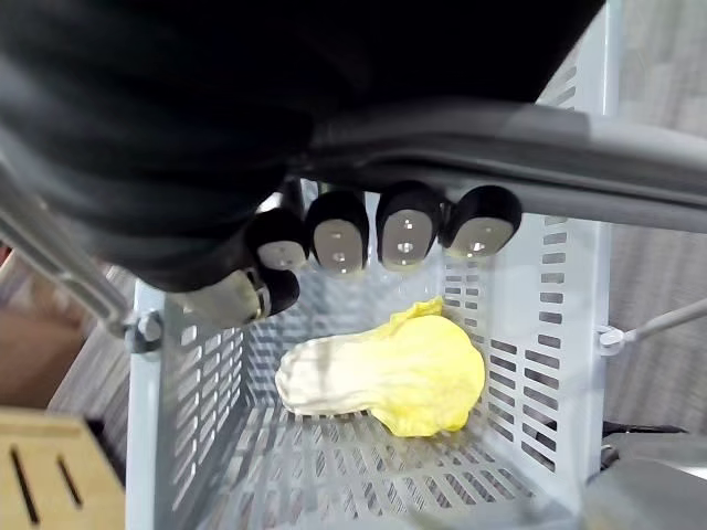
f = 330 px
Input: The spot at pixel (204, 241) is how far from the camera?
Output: around 0.068 m
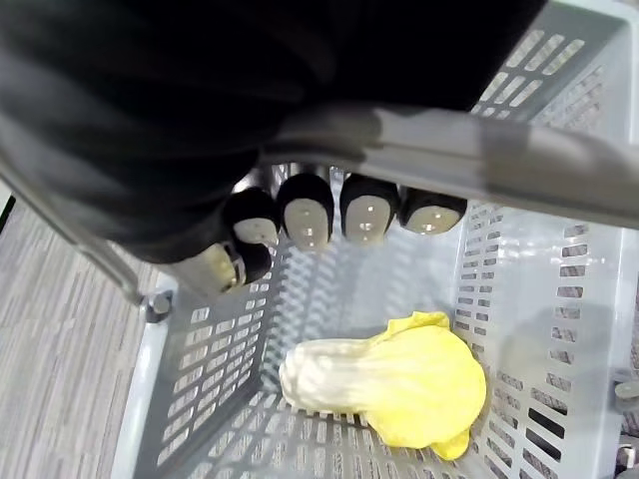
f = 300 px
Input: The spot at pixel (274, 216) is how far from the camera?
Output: around 0.091 m
